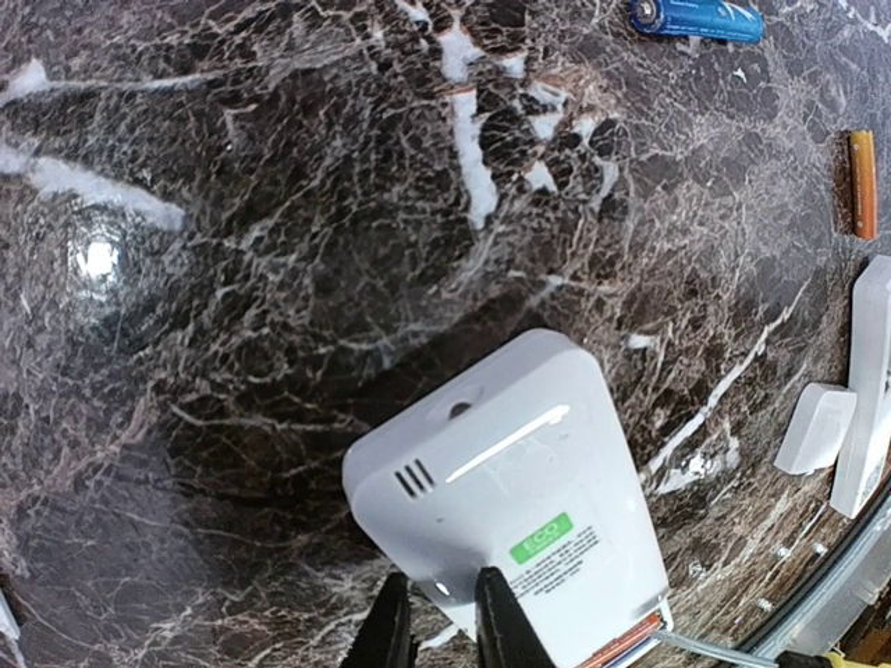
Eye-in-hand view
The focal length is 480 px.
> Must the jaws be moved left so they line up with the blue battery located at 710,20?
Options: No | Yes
No
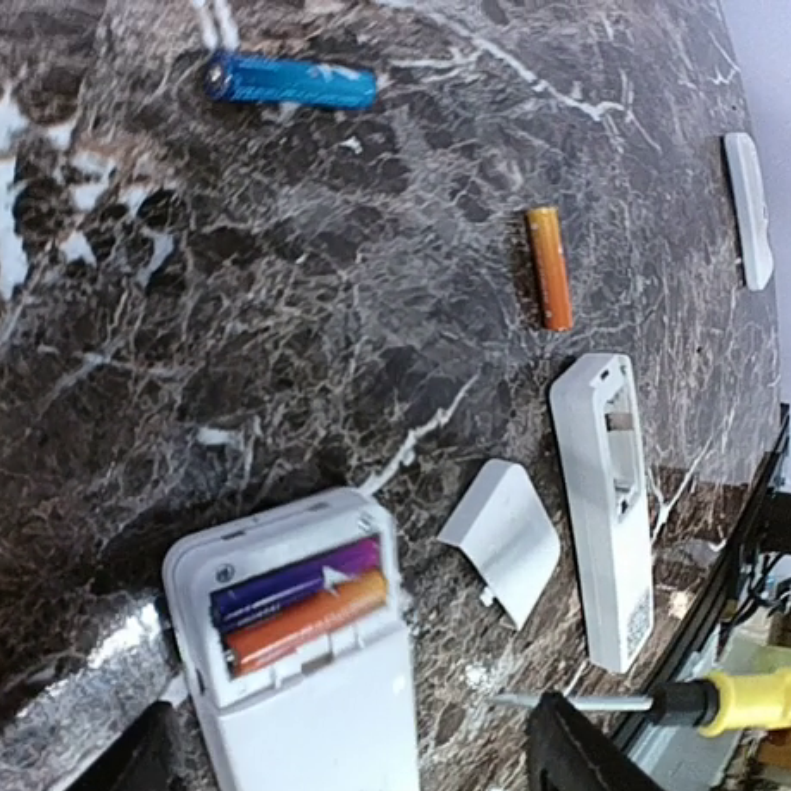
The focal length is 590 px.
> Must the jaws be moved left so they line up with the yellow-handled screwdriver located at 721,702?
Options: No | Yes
No
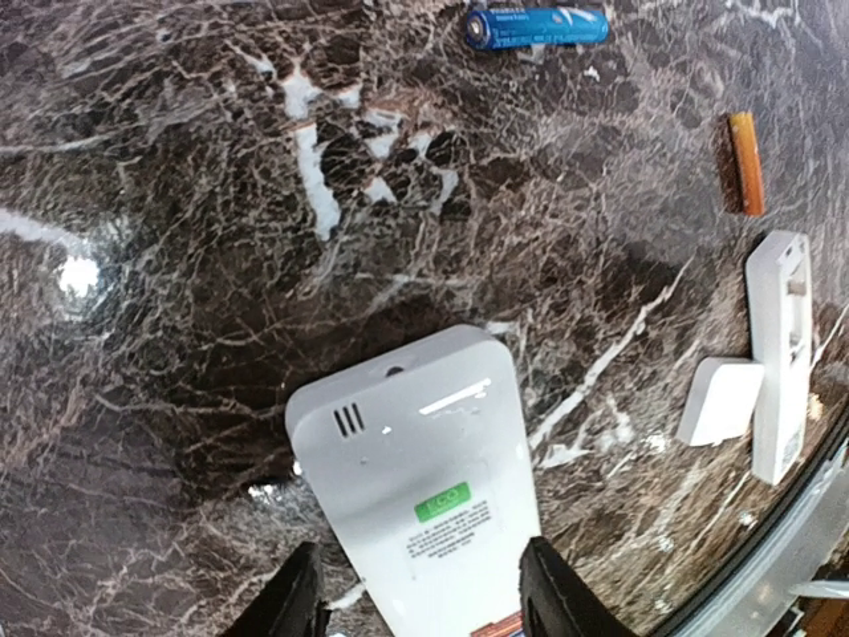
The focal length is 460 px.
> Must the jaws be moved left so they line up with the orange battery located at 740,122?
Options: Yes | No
No
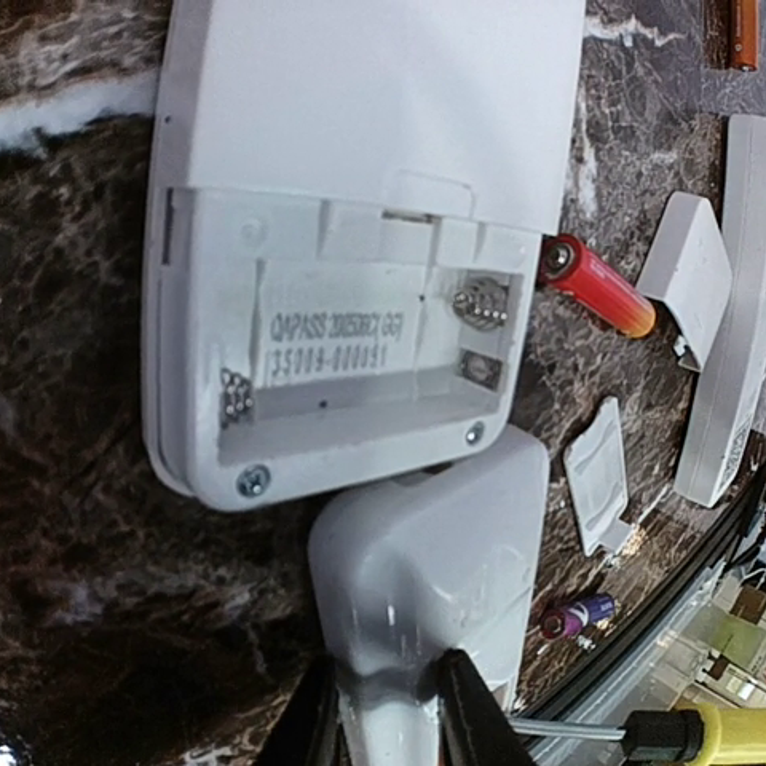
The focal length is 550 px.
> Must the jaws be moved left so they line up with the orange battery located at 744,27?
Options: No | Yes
No
